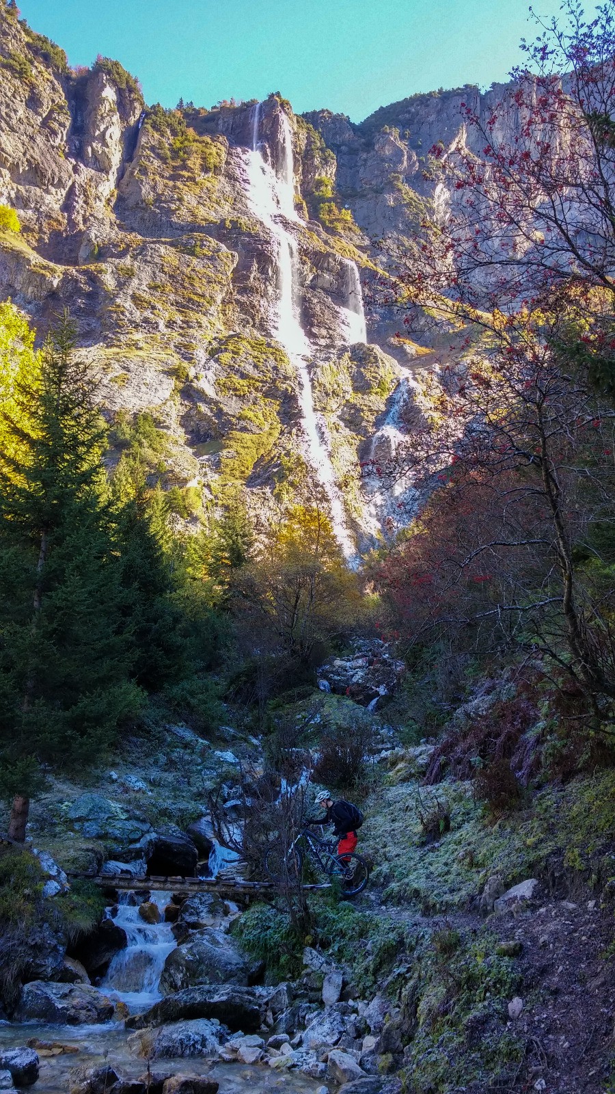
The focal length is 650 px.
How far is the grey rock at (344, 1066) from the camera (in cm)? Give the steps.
Edges: (328, 1074), (366, 1074)
Real size ≈ 27.4 cm
Size in pixels = 366 - 328 = 38 px
Depth = focal length × real size / size in pixels = 650 × 27.4 / 38 = 468.7 cm
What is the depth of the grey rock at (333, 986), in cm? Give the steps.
Edges: (334, 970), (329, 1006)
Real size ≈ 32.7 cm
Size in pixels = √((334 - 329)² + (1006 - 970)²) = 36 px
Depth = focal length × real size / size in pixels = 650 × 32.7 / 36 = 590.4 cm
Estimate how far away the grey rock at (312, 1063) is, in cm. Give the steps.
Edges: (296, 1066), (326, 1065)
Real size ≈ 23.2 cm
Size in pixels = √((326 - 296)² + (1066 - 1065)²) = 30 px
Depth = focal length × real size / size in pixels = 650 × 23.2 / 30 = 502.7 cm
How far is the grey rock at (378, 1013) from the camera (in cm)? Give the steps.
Edges: (386, 999), (368, 1026)
Real size ≈ 26.0 cm
Size in pixels = √((386 - 368)² + (1026 - 999)²) = 32 px
Depth = focal length × real size / size in pixels = 650 × 26.0 / 32 = 528.1 cm
